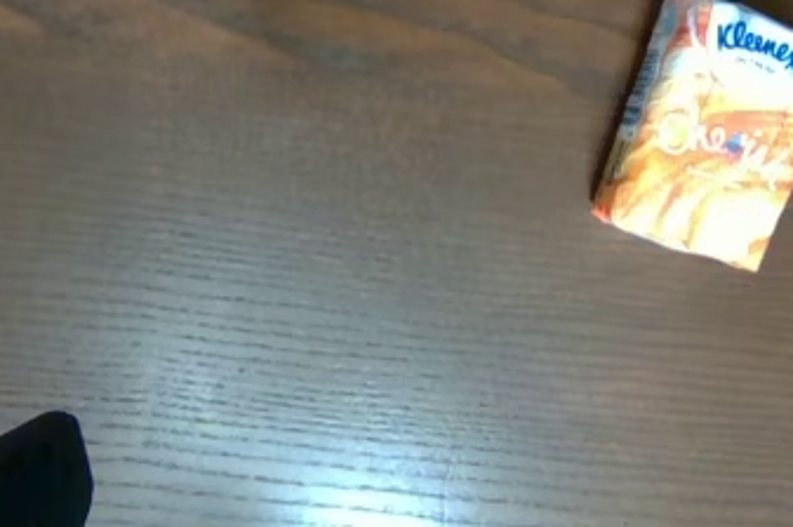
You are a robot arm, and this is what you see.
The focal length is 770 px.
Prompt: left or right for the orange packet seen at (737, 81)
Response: Right

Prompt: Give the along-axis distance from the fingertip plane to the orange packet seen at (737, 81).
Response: 147 mm

